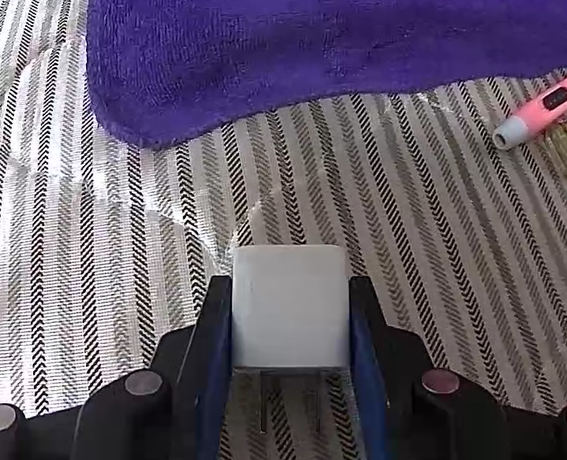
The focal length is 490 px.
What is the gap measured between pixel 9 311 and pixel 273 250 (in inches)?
3.15

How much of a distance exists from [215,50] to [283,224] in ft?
0.186

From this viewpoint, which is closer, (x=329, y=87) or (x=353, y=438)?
(x=353, y=438)

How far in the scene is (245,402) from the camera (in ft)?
0.397

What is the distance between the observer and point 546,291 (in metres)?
0.142

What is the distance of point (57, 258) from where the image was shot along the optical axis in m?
0.131

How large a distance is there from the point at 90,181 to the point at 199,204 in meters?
0.036

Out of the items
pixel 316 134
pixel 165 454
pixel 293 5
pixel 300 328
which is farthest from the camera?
pixel 316 134

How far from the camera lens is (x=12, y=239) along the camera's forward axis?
0.132 m

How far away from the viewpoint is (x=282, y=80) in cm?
15.4

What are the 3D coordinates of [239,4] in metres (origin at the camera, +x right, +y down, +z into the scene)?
(-0.013, -0.067, 0.132)

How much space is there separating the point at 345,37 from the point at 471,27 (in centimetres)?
4.9

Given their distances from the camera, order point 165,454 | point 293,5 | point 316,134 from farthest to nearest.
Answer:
1. point 316,134
2. point 293,5
3. point 165,454

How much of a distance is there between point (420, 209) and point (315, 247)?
0.058m

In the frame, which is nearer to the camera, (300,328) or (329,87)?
(300,328)

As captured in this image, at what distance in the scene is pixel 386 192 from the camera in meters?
0.154

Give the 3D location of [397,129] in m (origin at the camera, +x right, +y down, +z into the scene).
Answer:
(0.041, -0.035, 0.165)

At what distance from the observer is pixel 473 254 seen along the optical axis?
0.146 m

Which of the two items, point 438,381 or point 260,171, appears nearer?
point 438,381

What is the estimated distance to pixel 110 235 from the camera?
137mm

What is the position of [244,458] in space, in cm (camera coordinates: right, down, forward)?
(-1.0, 5.9, 11.4)

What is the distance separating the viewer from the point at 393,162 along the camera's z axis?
0.523ft

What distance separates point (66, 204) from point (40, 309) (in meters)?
0.034
